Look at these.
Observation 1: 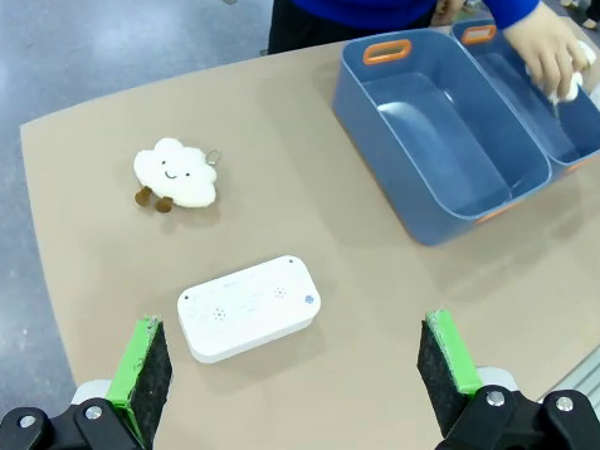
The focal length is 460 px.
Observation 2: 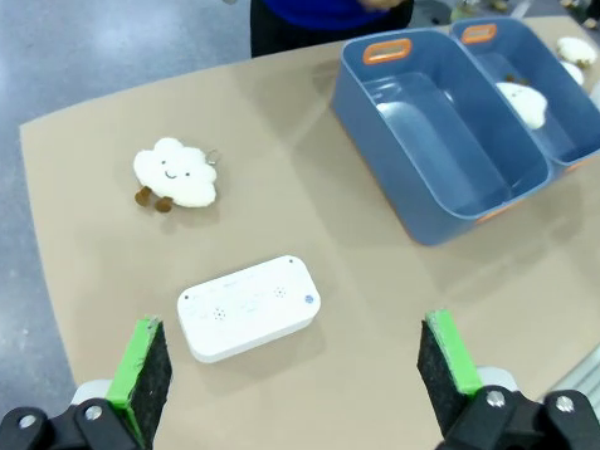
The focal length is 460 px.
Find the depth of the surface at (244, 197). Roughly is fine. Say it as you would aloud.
Five hundred forty-two millimetres

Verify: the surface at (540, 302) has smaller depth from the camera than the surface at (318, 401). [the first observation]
No

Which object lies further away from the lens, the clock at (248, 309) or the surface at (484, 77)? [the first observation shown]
The surface at (484, 77)

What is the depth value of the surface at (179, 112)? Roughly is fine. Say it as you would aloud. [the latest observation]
Five hundred eighty millimetres

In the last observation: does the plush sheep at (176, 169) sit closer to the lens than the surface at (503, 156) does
Yes

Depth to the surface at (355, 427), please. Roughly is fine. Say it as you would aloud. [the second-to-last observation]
Four hundred forty-six millimetres

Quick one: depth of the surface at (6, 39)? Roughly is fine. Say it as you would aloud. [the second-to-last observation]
One thousand six hundred twenty-seven millimetres

